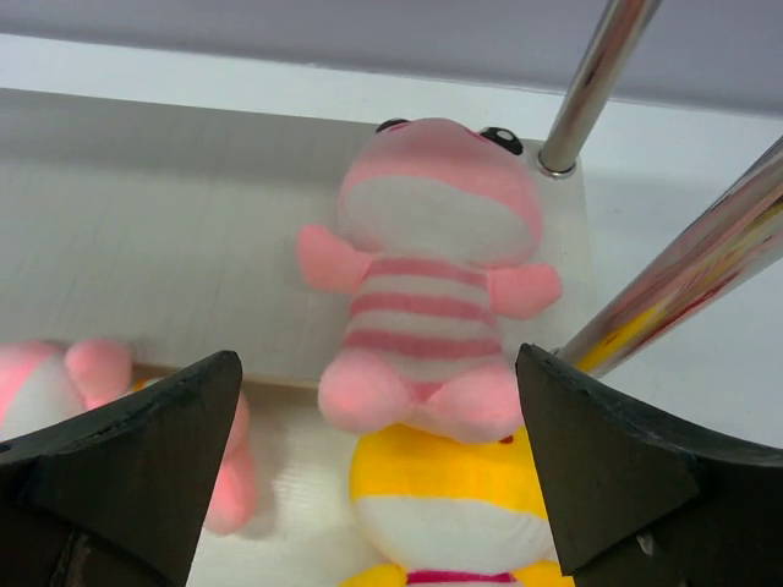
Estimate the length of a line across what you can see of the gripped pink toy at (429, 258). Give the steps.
Real span ~ 15.5 cm
Edges: (429, 119), (429, 431)
Apparent span = 431 - 119 = 312 px
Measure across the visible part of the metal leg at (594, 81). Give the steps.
Real span ~ 2.3 cm
Edges: (576, 72), (610, 90)
Apparent span = sqrt((610 - 576)**2 + (90 - 72)**2) = 38 px
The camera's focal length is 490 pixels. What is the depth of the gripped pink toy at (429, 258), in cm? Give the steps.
Distance from the camera = focal length * real span / apparent span = 490 * 15.5 / 312 = 24.3 cm
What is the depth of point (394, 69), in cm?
48.4
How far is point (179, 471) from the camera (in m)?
0.107
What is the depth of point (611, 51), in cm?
25.8
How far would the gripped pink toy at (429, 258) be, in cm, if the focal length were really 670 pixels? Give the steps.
Distance from the camera = focal length * real span / apparent span = 670 * 15.5 / 312 = 33.3 cm
